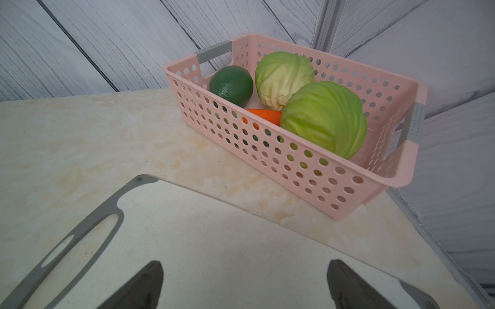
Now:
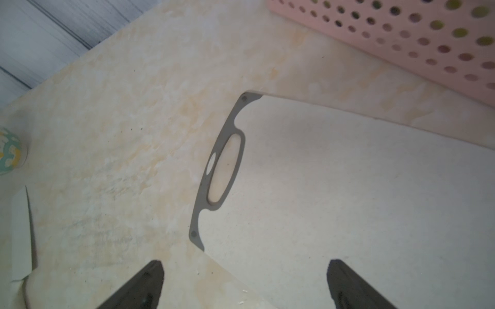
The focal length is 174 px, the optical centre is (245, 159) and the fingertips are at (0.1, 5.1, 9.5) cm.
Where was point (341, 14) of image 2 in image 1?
[228, 135]
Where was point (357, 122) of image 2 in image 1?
[239, 216]
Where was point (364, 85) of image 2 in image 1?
[246, 187]
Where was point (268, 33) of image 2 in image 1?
[180, 136]
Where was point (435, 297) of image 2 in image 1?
out of view
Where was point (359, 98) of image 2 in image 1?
[242, 196]
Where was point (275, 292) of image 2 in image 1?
out of view
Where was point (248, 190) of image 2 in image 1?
[96, 293]
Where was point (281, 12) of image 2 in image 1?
[192, 125]
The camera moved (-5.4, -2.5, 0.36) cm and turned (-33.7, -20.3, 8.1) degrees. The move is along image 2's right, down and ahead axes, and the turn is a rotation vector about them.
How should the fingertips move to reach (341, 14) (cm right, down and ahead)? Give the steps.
Same point in image 1: (228, 135)
Lens distortion: small
Corrected for the turn = (228, 135) rotated by (33.7, 20.3, -8.1) degrees = (284, 0)
Shift in x = 284 − 341 = -57 px
Pixels from centre = 284 − 245 = 39 px
Depth = (focal length × move right − pixels from centre × move ahead) ÷ shift = (174 × (-5.4) − 39 × 0.36) ÷ (-57) = (-939.6 − 14.04) ÷ (-57) = -953.64 ÷ (-57) = 16.7 cm
Right of the camera ≈ 9.3 cm
Down from the camera ≈ -13.1 cm
From the fingertips = (right, down, depth) − fingertips = (9.3, -13.1, 16.7) − (0.1, 5.1, 9.5) = (9.2, -18.2, 7.2) cm
Between the fingers? no
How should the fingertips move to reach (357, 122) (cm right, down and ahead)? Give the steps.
Same point in image 1: (239, 216)
Lens distortion: small
Corrected for the turn = (239, 216) rotated by (33.7, 20.3, -8.1) degrees = (305, 105)
Shift in x = 305 − 357 = -52 px
Pixels from centre = 305 − 245 = 60 px
Depth = (focal length × move right − pixels from centre × move ahead) ÷ shift = (174 × (-5.4) − 60 × 0.36) ÷ (-52) = (-939.6 − 21.6) ÷ (-52) = -961.2 ÷ (-52) = 18.5 cm
Right of the camera ≈ 12.0 cm
Down from the camera ≈ -3.7 cm
From the fingertips = (right, down, depth) − fingertips = (12.0, -3.7, 18.5) − (0.1, 5.1, 9.5) = (11.9, -8.8, 9.0) cm
Between the fingers? no
